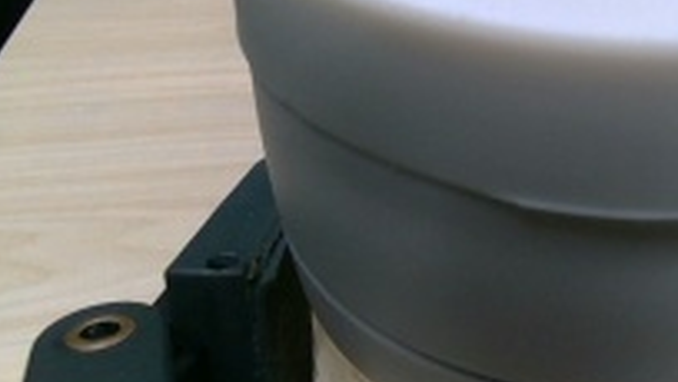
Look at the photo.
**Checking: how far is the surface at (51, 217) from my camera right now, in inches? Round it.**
10 in.

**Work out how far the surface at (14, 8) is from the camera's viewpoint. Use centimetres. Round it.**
153 cm.

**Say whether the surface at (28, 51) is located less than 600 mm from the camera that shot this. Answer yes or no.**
Yes.

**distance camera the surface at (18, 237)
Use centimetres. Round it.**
25 cm.

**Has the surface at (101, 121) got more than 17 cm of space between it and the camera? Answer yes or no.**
Yes.

